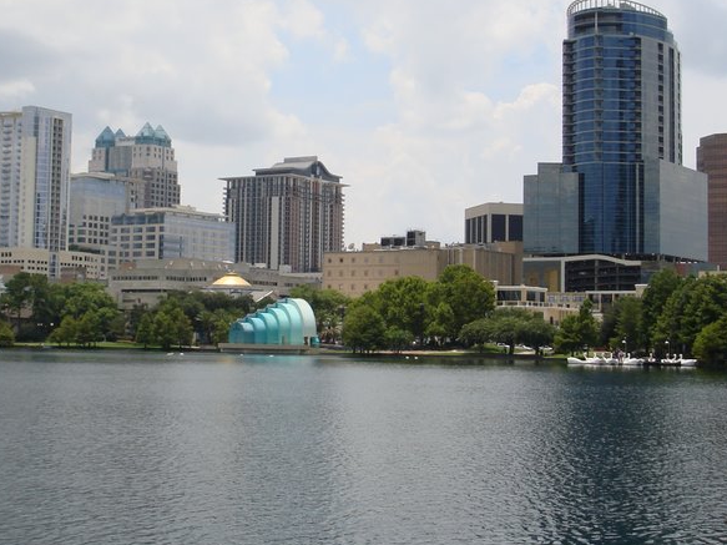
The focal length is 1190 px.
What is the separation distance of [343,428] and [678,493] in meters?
29.0

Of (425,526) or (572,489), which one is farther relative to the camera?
(572,489)

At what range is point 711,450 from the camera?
66.5 m

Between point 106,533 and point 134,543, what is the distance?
185 cm

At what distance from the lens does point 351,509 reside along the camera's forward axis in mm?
46073

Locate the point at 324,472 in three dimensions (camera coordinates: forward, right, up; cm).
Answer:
(5590, -183, -928)

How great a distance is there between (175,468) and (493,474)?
1485 cm

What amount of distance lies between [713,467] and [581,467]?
21.6 ft

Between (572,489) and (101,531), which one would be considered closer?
(101,531)

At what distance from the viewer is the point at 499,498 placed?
49.5 meters

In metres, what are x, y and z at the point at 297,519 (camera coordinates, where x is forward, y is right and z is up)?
(43.72, -2.43, -8.98)

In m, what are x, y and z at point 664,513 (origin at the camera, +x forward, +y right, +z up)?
(46.72, 11.39, -9.15)

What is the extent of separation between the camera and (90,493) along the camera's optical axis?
4831 centimetres

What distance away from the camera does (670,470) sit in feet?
191

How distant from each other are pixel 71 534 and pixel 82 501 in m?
6.36

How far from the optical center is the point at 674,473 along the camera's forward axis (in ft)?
189

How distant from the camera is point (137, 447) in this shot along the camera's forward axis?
211 ft

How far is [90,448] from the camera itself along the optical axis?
63.3m

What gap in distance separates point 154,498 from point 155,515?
12.6 feet

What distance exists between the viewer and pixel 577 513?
1823 inches
